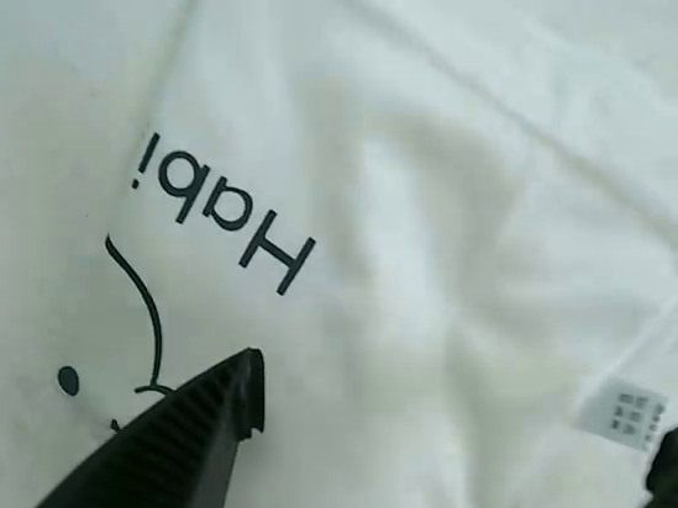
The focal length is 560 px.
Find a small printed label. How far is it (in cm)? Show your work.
Pixel: (624, 413)
Edges: (614, 440), (635, 384)
Span in pixels = √((635 − 614)² + (440 − 384)²) = 60 px
Physical span ≈ 1.7 cm
Distance = focal length × physical span ÷ span in pixels = 560 × 1.7 ÷ 60 = 15.9 cm
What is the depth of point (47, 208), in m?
0.200
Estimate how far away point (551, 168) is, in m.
0.153
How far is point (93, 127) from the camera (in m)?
0.190
